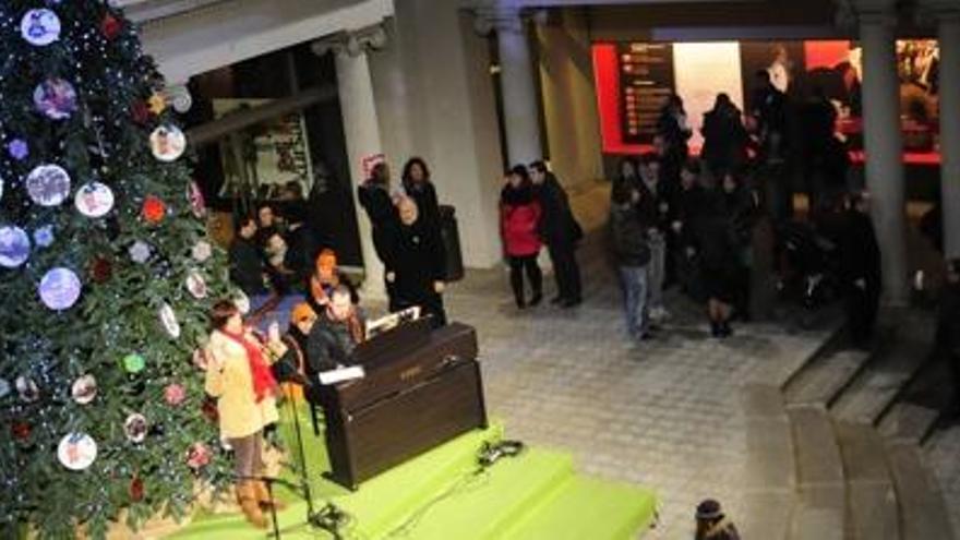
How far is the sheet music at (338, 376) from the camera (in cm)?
1081.2
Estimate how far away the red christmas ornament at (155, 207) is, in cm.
1004.7
